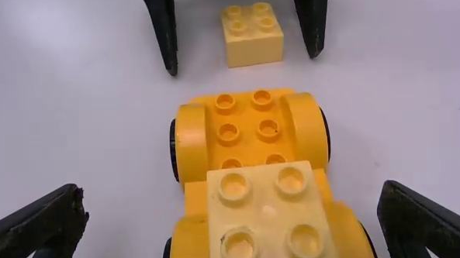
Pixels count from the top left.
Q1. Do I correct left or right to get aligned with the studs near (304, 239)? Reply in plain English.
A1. Compared with the jaws, the studs near (304, 239) is off to the right.

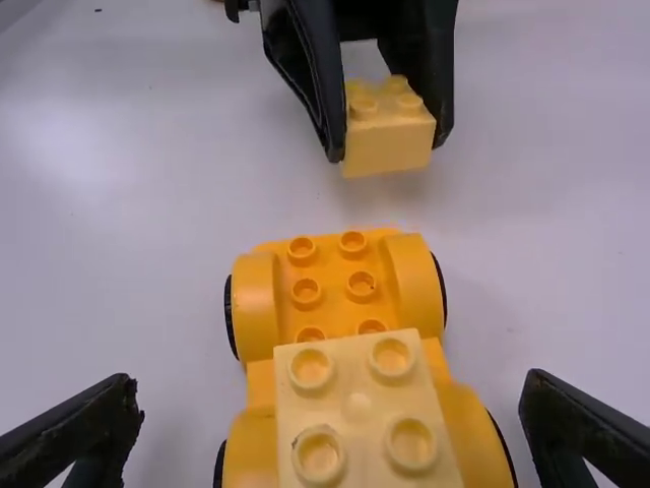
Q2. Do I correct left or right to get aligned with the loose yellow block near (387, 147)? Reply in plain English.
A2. Compared with the jaws, the loose yellow block near (387, 147) is off to the right.

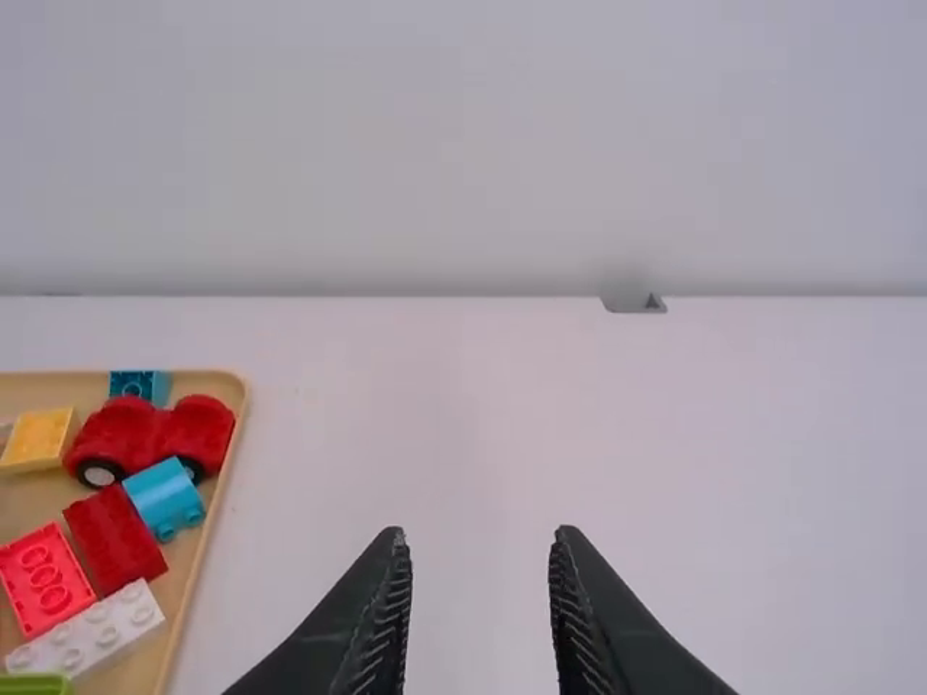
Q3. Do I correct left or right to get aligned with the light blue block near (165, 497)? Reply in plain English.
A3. Compared with the jaws, the light blue block near (165, 497) is off to the left.

